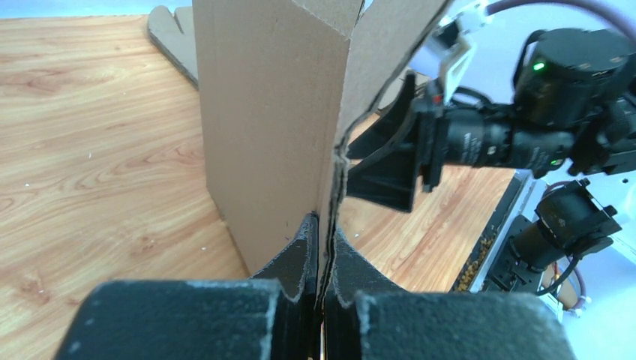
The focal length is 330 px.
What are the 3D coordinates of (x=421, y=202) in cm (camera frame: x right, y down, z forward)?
(16.0, 3.2, 53.1)

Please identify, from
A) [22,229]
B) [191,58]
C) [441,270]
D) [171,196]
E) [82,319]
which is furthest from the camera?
[191,58]

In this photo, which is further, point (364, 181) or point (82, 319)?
point (364, 181)

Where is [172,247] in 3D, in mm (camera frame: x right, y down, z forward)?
(-157, 66, 334)

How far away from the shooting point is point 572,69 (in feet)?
0.724

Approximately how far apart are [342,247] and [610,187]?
18.36 inches

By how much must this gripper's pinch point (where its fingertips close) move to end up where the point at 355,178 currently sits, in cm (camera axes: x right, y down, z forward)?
(3.1, -2.2, 15.5)

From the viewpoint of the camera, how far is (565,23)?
2.040 feet

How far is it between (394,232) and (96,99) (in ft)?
1.454

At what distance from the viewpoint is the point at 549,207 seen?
1.499 ft

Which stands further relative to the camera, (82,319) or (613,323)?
(613,323)

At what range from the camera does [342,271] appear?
0.273ft

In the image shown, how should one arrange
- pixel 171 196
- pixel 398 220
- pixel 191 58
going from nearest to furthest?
pixel 171 196
pixel 398 220
pixel 191 58

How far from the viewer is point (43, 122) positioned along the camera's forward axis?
1.224ft

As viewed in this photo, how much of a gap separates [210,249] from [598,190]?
19.14 inches

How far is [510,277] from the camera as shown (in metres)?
0.482

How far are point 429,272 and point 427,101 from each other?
268 mm

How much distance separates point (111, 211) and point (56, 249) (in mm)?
57

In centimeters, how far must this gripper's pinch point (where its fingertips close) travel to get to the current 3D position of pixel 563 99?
21.6

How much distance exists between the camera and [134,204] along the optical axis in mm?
349

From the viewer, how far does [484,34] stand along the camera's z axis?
0.713m

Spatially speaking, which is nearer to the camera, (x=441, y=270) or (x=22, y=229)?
(x=22, y=229)

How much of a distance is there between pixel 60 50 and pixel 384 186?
0.502 m

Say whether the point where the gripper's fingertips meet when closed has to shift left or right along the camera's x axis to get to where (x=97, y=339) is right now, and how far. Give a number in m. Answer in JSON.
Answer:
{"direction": "left", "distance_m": 0.020}

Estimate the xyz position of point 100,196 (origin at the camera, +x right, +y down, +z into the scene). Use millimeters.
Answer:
(-237, 14, 341)

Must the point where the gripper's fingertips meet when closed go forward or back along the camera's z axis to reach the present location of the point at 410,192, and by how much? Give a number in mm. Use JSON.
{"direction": "forward", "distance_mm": 142}

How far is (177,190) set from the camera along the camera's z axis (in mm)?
381
